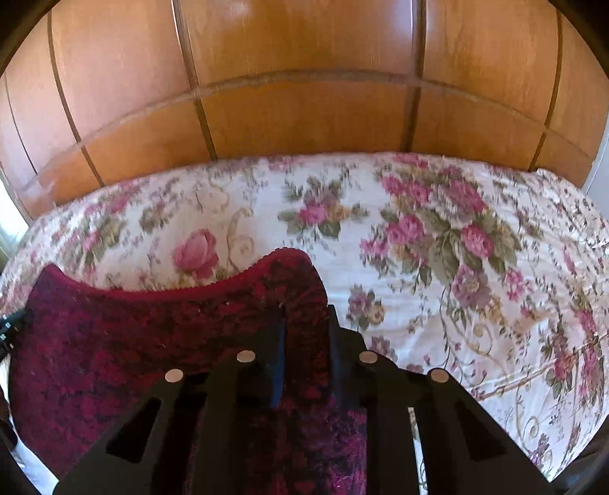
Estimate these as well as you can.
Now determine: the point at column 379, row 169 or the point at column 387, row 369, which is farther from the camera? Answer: The point at column 379, row 169
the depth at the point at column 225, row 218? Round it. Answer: About 28cm
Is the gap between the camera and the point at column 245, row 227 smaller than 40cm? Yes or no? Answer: Yes
